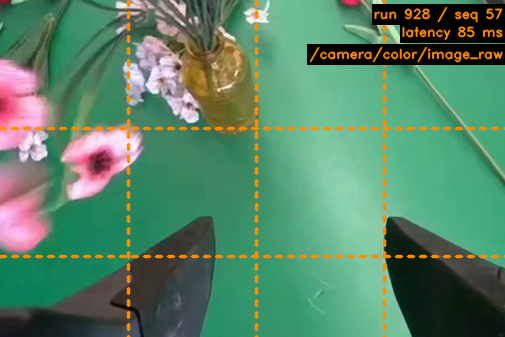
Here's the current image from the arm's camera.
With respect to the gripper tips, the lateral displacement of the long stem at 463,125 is 19.7 cm right.
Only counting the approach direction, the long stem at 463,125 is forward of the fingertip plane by 29.7 cm.
